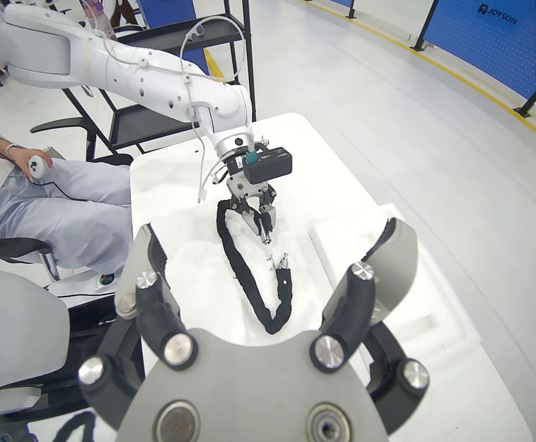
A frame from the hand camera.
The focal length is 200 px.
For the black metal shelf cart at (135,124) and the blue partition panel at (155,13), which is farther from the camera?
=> The blue partition panel.
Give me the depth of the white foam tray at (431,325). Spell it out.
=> Thirty-three centimetres.
